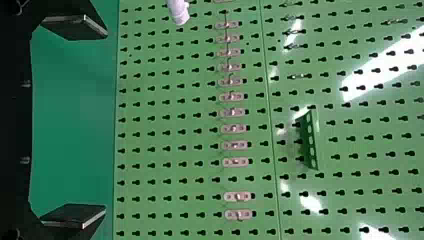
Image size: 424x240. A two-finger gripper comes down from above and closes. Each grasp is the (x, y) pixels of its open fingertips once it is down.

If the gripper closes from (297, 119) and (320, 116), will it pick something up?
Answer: No

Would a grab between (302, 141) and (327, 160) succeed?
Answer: Yes

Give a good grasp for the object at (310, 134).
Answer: [[301, 141], [325, 138]]

